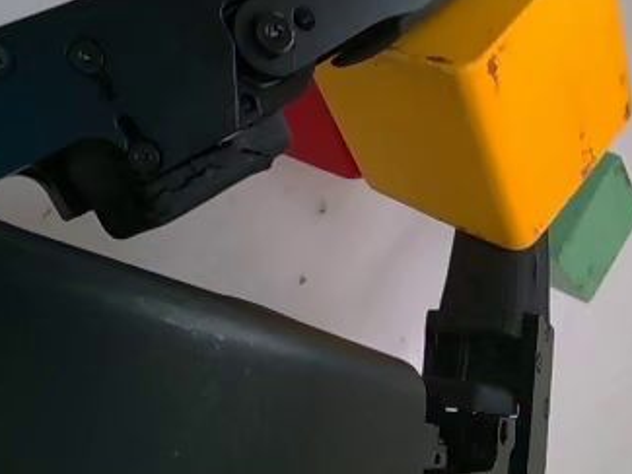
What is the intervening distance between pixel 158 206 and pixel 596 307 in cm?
37.5

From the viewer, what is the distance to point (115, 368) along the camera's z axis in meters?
0.065

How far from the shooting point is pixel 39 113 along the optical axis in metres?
0.075

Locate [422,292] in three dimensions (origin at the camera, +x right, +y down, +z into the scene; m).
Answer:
(0.042, 0.021, 0.299)

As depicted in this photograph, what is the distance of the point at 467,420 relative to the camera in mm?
126

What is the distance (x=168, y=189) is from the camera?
0.279 feet

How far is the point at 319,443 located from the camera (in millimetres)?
82

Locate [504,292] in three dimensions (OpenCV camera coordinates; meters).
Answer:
(0.033, 0.010, 0.134)

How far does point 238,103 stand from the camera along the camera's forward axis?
0.292 feet

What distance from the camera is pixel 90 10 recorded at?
3.03 inches

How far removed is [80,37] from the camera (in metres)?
0.077

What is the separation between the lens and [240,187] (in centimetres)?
21.9

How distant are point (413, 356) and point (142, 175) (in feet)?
0.796

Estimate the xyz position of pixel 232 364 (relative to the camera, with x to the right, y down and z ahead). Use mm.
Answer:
(-8, 12, 73)

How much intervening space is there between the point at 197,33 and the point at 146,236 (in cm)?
12.6

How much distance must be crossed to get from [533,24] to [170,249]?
129 millimetres

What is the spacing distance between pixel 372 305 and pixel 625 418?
31.0 centimetres
